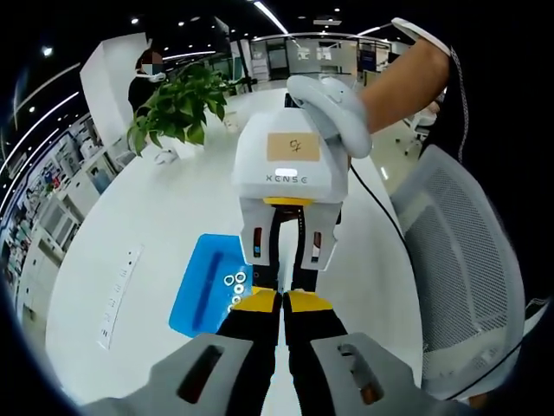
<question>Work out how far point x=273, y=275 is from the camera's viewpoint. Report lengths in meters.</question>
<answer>0.159</answer>
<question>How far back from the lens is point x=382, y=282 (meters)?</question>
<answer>0.244</answer>
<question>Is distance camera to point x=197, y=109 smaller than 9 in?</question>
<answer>No.</answer>
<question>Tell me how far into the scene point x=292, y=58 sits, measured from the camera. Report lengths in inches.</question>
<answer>164.0</answer>
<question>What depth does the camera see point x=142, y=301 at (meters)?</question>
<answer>0.250</answer>
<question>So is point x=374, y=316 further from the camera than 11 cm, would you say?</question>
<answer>Yes.</answer>
